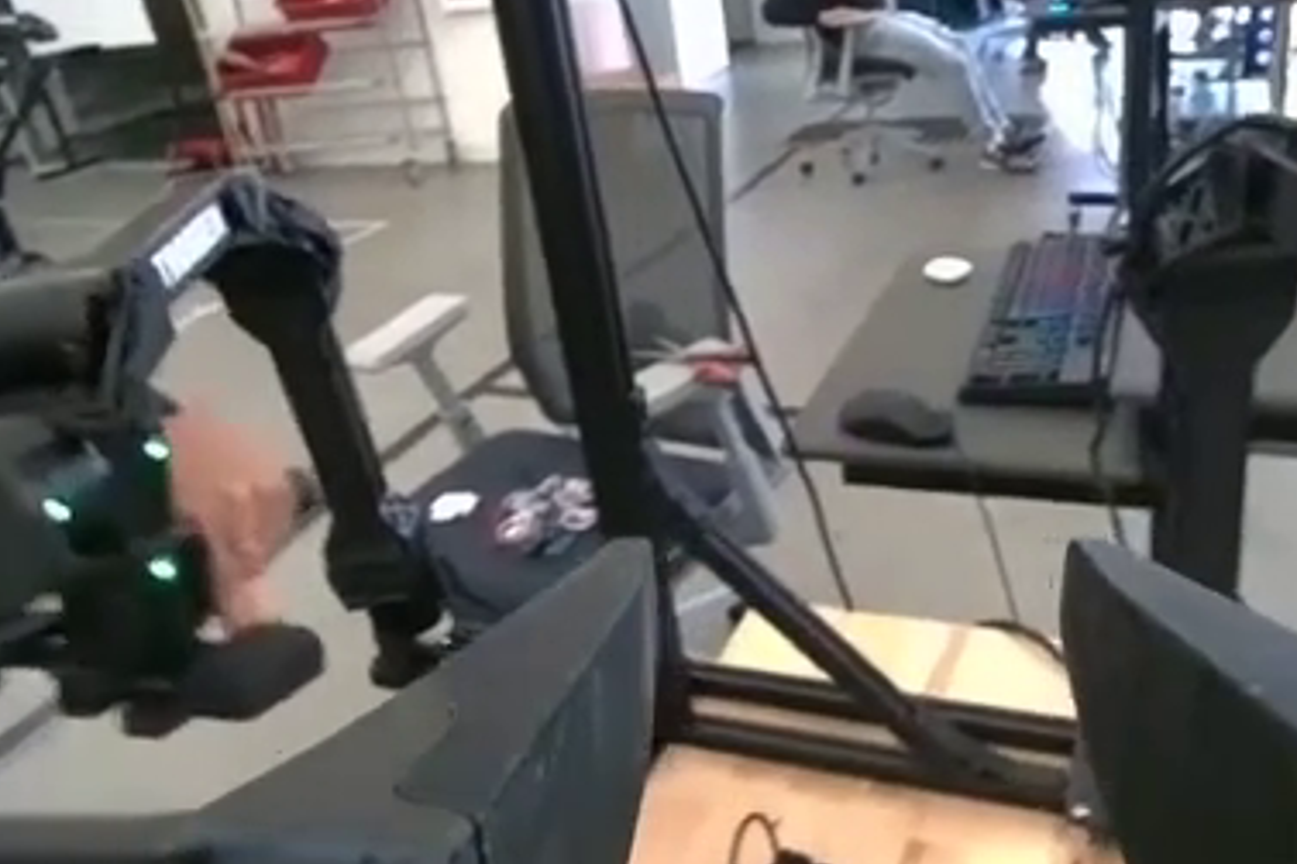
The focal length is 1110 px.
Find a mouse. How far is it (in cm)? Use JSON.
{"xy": [889, 418], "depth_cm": 112.2}
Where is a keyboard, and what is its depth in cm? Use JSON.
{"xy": [1033, 363], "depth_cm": 117.1}
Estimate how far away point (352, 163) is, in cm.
586.1
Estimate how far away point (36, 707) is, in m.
2.290
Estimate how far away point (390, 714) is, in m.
0.067
